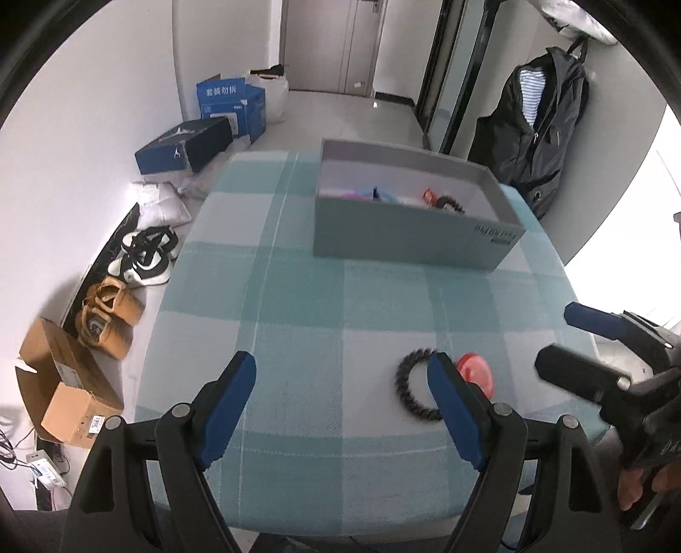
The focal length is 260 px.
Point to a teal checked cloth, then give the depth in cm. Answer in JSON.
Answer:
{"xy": [341, 306], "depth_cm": 19.3}

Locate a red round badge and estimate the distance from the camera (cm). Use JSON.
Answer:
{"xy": [475, 372], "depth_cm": 16.5}

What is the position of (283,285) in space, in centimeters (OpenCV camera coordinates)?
(-4.3, -0.4, 19.7)

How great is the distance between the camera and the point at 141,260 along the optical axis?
1.943 ft

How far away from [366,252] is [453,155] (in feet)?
3.185

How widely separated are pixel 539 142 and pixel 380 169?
15.10 inches

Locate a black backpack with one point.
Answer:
[541,127]

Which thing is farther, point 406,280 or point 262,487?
point 406,280

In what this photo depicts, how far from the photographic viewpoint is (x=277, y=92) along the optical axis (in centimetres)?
111.5

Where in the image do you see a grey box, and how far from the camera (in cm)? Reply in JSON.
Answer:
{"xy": [409, 238], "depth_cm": 19.6}

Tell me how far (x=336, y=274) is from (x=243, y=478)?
0.163 m

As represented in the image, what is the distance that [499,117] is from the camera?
14.31 inches

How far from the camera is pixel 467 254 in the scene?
210mm

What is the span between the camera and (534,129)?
32.9cm

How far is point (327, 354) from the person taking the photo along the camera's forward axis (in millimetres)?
172

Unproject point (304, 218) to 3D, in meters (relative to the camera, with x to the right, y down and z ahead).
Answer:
(-0.033, -0.068, 0.239)

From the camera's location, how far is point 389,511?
116 mm

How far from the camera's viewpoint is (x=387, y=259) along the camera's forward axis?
0.219m

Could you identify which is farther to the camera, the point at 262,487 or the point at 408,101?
the point at 408,101

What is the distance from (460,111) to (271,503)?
44.22 inches

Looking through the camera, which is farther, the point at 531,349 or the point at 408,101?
the point at 408,101
